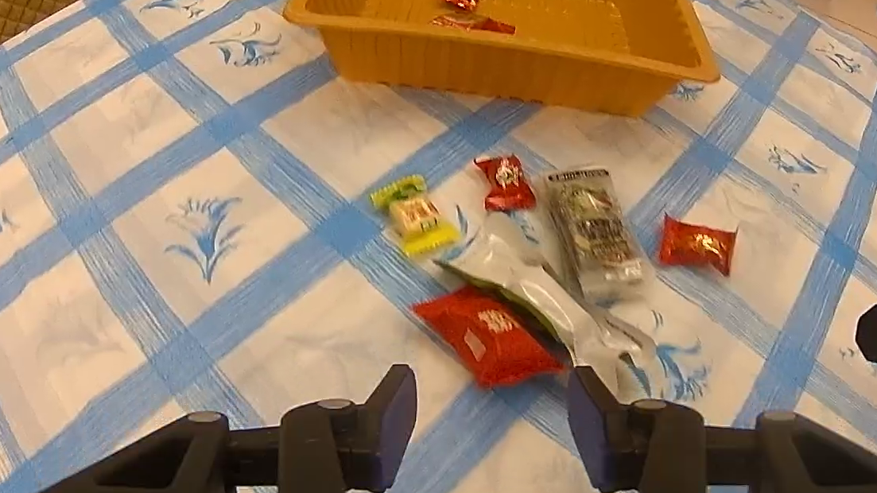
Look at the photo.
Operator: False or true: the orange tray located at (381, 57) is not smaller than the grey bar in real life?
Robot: true
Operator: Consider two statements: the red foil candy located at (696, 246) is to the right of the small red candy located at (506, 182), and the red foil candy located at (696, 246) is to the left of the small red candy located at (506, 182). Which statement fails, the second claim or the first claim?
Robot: the second claim
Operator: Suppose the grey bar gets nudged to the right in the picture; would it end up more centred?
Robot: no
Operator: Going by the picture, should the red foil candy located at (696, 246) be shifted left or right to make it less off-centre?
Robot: left
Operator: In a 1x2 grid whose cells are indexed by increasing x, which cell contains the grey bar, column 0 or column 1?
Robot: column 1
